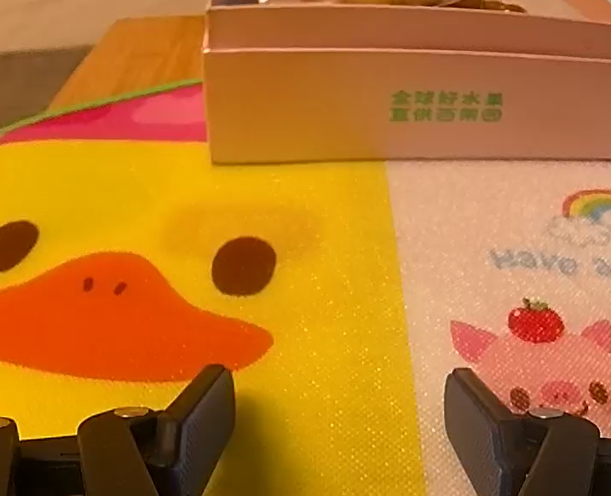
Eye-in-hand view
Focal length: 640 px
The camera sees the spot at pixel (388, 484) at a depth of 0.145 m.
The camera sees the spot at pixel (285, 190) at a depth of 0.251 m.
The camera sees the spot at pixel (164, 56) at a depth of 0.386 m.
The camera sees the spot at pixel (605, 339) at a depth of 0.184 m.
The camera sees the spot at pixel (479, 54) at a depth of 0.242 m.
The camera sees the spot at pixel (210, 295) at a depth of 0.202 m.
